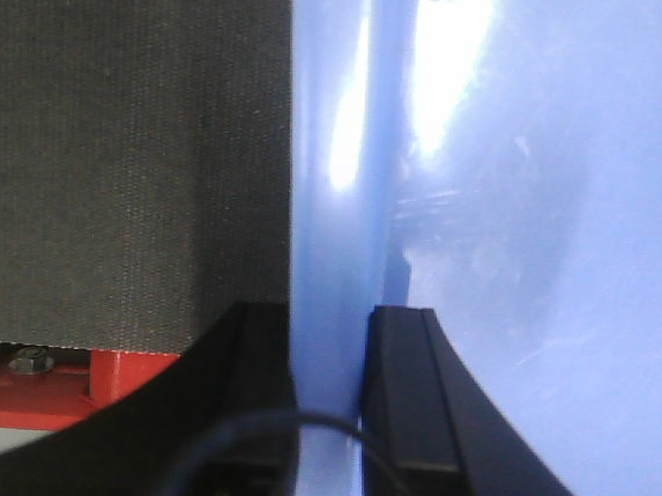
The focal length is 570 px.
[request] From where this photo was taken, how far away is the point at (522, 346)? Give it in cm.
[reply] Roughly 15.6 cm.
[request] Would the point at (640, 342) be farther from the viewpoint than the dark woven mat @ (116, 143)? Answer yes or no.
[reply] No.
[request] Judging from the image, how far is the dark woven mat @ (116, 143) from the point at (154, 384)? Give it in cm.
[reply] Roughly 14.7 cm.
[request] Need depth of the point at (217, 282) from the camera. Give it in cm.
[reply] Roughly 21.8 cm.
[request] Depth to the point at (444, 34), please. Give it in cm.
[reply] Roughly 12.9 cm.
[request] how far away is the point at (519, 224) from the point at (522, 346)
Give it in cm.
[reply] Roughly 3.4 cm.
